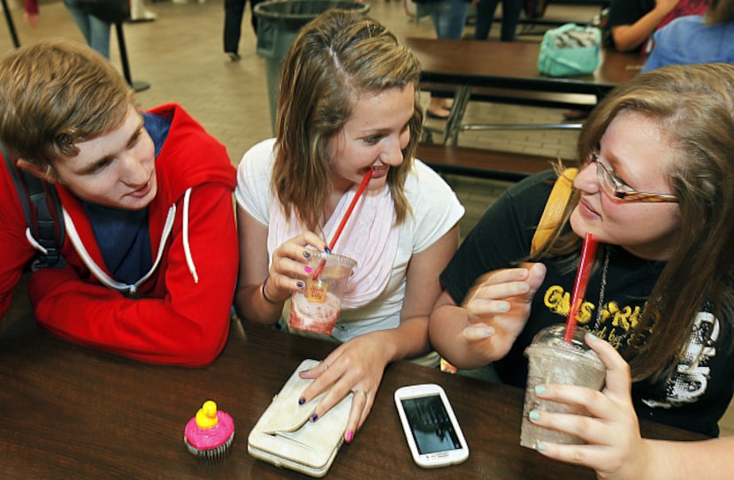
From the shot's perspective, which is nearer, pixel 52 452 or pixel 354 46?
pixel 52 452

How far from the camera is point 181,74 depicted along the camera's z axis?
18.9ft

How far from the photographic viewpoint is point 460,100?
3.20m

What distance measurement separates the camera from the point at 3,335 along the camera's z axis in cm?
112

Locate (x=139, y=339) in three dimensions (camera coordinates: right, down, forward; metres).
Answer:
(-0.43, 0.19, 1.06)

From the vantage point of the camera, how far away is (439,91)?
3559mm

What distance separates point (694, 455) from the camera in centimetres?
84

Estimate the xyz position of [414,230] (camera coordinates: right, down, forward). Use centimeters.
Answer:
(11, -2, 128)

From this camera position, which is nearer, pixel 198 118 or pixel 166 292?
pixel 166 292

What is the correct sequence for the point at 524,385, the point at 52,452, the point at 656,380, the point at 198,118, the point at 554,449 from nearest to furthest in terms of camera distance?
the point at 554,449 → the point at 52,452 → the point at 656,380 → the point at 524,385 → the point at 198,118

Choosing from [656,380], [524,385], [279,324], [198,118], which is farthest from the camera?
[198,118]

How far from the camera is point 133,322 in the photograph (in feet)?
3.54

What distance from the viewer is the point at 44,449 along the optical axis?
0.88m

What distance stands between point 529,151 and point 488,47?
1162mm

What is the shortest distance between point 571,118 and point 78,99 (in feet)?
14.2

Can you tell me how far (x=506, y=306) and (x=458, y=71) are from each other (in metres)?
2.10

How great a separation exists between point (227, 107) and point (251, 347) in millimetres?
4173

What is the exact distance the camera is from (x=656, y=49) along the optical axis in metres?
2.43

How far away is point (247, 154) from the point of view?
4.47 ft

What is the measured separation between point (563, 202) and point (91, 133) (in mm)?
900

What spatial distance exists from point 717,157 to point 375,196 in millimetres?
672

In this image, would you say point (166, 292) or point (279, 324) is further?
point (279, 324)

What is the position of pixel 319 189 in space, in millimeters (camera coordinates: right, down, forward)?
(-105, -112, 1238)
